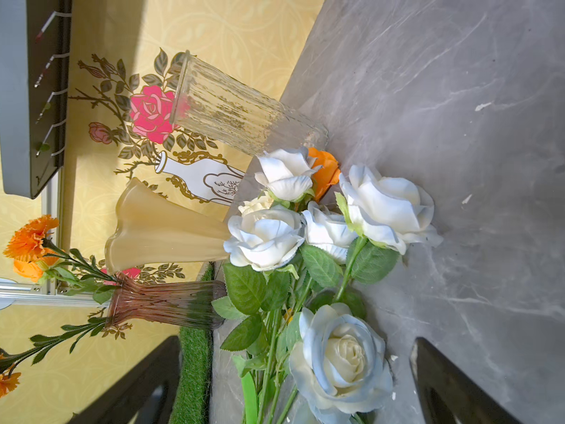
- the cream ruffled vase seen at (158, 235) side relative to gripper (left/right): left
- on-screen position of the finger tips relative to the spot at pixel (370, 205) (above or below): below
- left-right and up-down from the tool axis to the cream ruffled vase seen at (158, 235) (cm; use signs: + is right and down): [-20.9, 10.5]
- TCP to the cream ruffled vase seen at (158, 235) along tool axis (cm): 24.9
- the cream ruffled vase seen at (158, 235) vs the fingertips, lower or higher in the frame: higher
